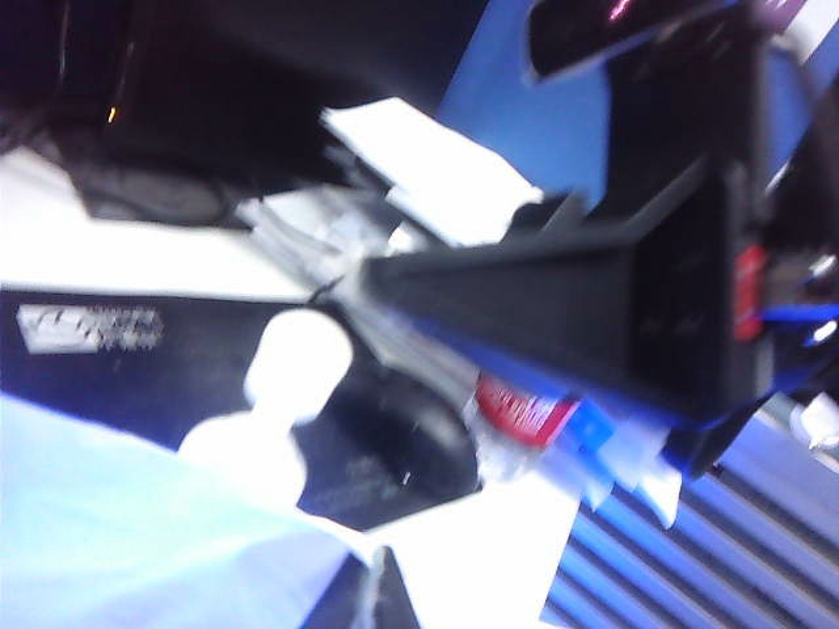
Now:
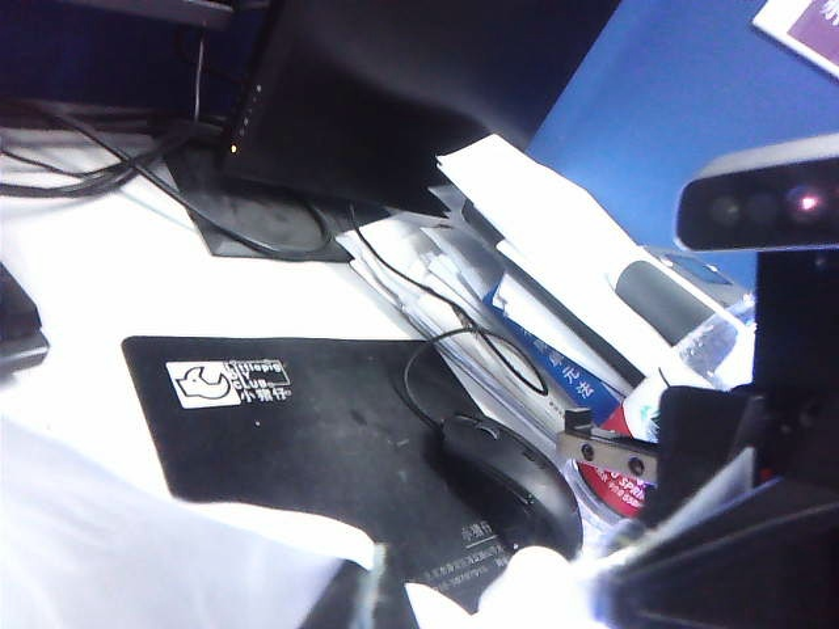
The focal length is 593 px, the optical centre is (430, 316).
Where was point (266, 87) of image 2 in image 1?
[140, 44]
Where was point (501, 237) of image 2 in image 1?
[392, 184]
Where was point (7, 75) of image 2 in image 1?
out of view
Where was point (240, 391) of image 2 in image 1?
[102, 334]
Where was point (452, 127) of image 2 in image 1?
[350, 91]
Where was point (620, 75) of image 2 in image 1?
[519, 35]
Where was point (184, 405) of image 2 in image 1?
[31, 349]
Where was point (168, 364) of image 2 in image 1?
[22, 308]
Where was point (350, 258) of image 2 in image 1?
[253, 225]
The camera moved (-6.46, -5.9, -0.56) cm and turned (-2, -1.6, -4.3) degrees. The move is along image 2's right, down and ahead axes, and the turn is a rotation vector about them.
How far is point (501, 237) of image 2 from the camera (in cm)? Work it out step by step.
Same point in image 1: (392, 184)
Lens distortion: small
With the camera's turn undone = (392, 184) rotated by (2, 1.6, 4.3) degrees = (419, 160)
Parallax in x = 419 − 501 = -82 px
Pixels from centre = 419 − 430 = -11 px
Depth = (focal length × move right − pixels from centre × move ahead) / parallax = (593 × (-6.46) − (-11) × (-0.56)) / (-82) = (-3830.78 − 6.16) / (-82) = -3836.94 / (-82) = 46.8 cm
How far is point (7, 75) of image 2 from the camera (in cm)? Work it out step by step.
Same point in image 1: out of view, so can't triangulate
Estimated depth ≈ 43.6 cm
